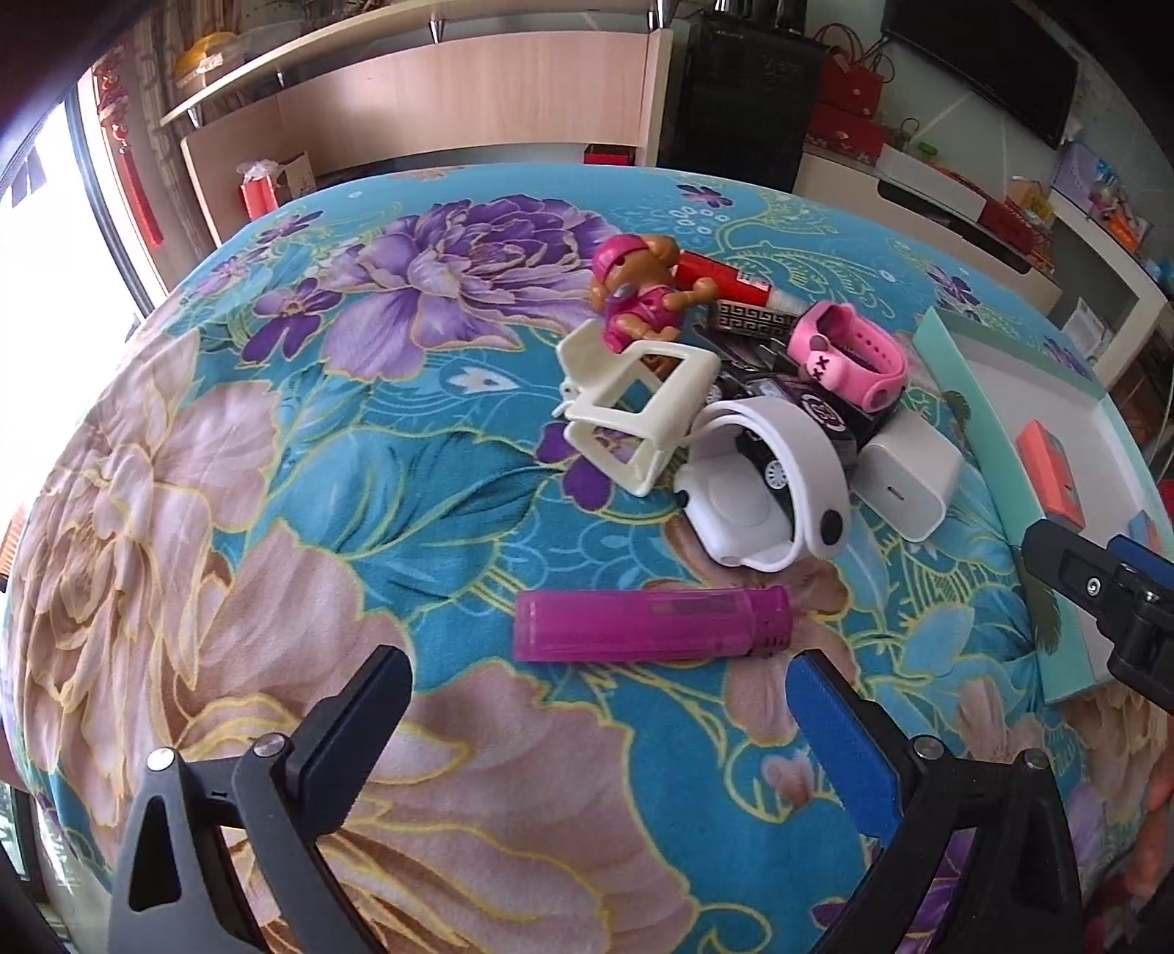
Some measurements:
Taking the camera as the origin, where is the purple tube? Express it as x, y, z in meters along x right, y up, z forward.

-0.010, -0.028, 0.114

